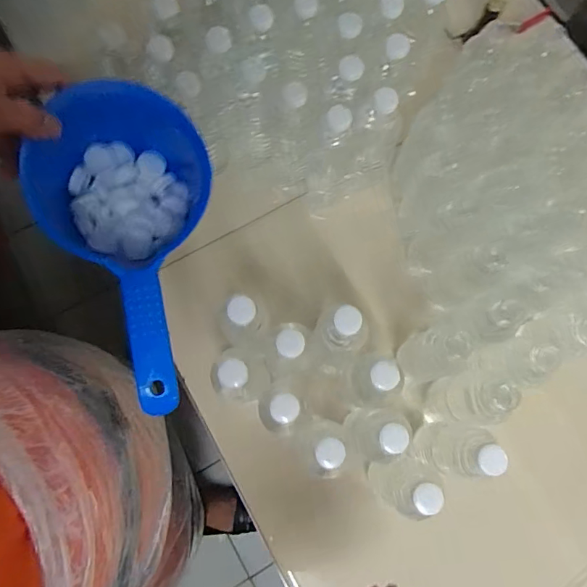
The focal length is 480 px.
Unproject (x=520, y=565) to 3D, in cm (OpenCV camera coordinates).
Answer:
(35.7, 42.7, 75.1)

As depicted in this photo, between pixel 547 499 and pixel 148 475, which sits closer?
pixel 148 475

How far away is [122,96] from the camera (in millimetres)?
404

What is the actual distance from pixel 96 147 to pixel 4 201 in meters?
1.285

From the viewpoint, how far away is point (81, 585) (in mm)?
322

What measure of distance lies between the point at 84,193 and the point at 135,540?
31.3 cm

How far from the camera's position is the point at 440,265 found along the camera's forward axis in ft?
2.026

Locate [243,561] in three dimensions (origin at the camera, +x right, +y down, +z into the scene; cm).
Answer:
(-14.3, 77.0, 137.5)

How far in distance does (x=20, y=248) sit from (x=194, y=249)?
1.225 meters

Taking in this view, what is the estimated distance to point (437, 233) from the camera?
0.620m

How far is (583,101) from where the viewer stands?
54.9cm

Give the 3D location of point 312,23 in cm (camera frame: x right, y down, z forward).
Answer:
(2.3, -32.5, 57.5)

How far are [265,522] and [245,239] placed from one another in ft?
1.234

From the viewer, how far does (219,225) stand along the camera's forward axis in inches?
26.56

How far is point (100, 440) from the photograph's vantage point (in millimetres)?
368

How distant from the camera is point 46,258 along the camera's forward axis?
5.339ft

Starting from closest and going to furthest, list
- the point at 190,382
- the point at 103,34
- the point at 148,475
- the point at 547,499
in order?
the point at 148,475, the point at 103,34, the point at 190,382, the point at 547,499

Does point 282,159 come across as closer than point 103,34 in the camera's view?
No

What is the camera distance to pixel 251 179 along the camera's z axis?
67.2 cm

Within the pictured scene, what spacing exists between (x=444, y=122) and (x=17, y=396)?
0.501m

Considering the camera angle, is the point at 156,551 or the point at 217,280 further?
the point at 217,280

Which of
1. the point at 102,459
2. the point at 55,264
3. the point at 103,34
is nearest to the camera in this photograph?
the point at 102,459

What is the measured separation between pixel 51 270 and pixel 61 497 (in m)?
1.495
